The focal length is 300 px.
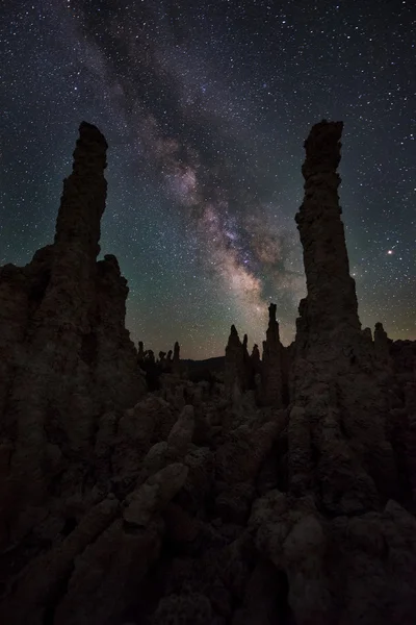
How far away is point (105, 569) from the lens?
591 centimetres

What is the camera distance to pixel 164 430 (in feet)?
33.6

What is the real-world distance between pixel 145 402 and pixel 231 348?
29.7 metres

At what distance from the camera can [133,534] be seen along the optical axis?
20.4ft

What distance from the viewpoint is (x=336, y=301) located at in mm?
10156

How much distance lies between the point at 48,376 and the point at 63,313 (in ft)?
7.18

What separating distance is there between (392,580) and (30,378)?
9.53m

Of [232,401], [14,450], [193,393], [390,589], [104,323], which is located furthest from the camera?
[232,401]

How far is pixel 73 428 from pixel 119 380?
2496 millimetres

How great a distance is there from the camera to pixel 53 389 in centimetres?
935

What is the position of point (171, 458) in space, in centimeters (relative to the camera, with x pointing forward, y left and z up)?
(818, 100, -398)

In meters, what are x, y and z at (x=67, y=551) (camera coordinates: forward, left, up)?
(6.29, 2.95, -5.00)

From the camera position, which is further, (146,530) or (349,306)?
(349,306)

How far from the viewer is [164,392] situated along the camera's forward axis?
1554 centimetres

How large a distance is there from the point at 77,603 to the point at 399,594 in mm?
5594

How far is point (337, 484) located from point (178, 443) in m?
4.21

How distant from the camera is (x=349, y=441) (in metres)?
8.40

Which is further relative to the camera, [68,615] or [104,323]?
[104,323]

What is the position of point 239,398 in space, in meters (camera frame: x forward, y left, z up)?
(33.25, -3.51, -9.49)

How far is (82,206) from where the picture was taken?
11.9m

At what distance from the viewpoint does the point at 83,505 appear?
292 inches

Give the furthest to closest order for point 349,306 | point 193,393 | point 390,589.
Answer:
1. point 193,393
2. point 349,306
3. point 390,589

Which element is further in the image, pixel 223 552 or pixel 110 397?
pixel 110 397
